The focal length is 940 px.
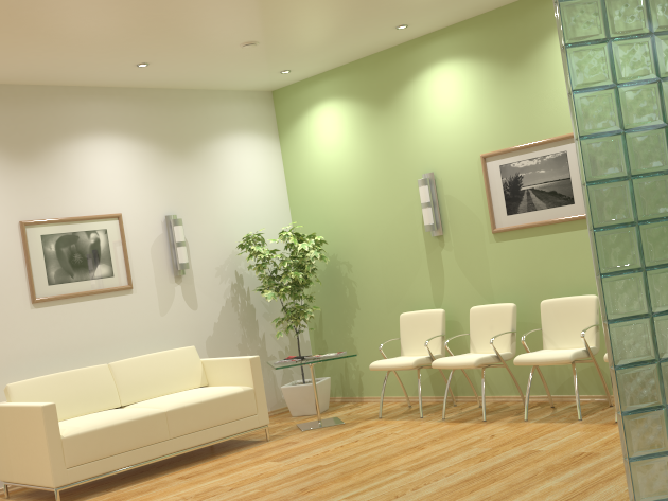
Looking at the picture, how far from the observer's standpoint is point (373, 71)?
9.01 m

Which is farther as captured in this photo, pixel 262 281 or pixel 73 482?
pixel 262 281

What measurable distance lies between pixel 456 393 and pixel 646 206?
190 inches

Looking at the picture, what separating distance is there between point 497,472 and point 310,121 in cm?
489

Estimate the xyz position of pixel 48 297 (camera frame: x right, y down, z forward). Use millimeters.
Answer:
(-2424, 396, 7900)

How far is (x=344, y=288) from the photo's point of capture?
9.57m

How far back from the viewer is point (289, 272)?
911 cm

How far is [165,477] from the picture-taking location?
23.5 feet

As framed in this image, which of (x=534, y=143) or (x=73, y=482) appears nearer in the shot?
(x=73, y=482)

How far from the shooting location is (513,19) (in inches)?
311

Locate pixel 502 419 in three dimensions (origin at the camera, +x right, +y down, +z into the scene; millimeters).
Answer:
(1333, 1348, 7487)

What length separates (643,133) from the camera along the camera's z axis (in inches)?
161

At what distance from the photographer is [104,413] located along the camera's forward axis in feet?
24.4

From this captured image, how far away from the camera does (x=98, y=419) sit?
711 cm

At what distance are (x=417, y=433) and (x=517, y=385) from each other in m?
0.99

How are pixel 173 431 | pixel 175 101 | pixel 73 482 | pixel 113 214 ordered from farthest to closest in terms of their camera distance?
1. pixel 175 101
2. pixel 113 214
3. pixel 173 431
4. pixel 73 482

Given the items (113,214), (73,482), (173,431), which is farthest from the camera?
(113,214)

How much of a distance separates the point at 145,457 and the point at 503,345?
121 inches

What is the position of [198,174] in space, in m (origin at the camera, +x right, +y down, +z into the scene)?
(-1.33, -0.75, 9.21)

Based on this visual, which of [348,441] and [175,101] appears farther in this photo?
[175,101]

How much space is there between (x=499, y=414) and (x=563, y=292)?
1.13 m

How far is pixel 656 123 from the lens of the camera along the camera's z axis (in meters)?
4.11

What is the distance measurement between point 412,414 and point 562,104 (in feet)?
9.68
